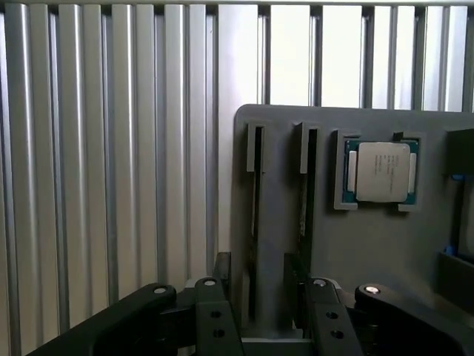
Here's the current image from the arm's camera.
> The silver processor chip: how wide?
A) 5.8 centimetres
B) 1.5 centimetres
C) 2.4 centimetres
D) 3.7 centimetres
D)
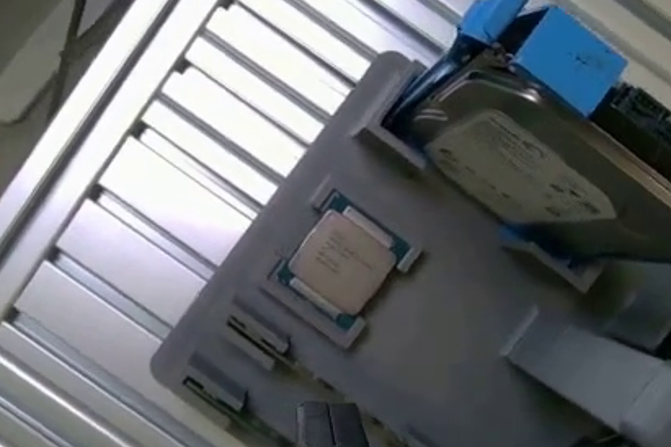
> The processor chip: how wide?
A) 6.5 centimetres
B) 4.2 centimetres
B)
